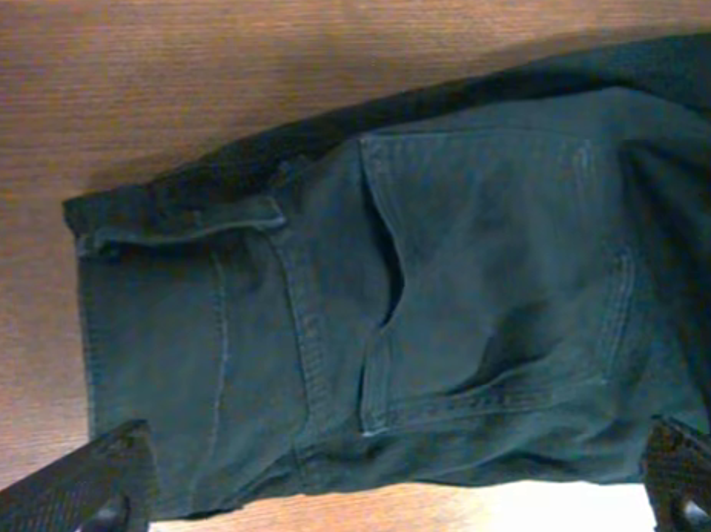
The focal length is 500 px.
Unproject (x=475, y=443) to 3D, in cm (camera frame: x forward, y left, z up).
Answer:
(24.5, -6.0, -9.0)

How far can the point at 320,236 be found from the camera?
196 millimetres

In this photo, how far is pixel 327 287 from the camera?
0.194 m

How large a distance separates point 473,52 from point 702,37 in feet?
0.450

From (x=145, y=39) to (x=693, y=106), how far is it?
30.5 cm

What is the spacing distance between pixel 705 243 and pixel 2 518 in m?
0.275

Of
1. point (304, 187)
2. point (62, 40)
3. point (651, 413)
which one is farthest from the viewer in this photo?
point (62, 40)

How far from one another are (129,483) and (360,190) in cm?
14.5

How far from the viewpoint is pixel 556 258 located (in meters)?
0.235

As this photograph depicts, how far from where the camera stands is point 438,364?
235 mm

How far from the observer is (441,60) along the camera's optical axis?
0.920 ft

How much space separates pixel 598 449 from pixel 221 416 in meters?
0.186

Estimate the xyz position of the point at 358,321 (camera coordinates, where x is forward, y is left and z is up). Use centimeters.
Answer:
(20.2, -0.2, -2.2)

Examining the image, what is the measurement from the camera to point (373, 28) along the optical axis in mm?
278

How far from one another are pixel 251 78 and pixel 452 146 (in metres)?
0.122

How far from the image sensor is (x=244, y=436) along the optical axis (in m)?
0.188

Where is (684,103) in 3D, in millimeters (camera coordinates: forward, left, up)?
(266, -187, 93)

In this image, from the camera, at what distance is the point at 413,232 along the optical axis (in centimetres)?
22.0

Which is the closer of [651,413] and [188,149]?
[651,413]

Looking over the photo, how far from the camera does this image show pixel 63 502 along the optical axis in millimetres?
74

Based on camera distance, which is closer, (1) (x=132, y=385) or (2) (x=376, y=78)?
(1) (x=132, y=385)

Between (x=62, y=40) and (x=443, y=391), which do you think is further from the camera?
(x=62, y=40)

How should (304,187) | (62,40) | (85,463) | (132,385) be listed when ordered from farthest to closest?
(62,40) > (304,187) > (132,385) > (85,463)
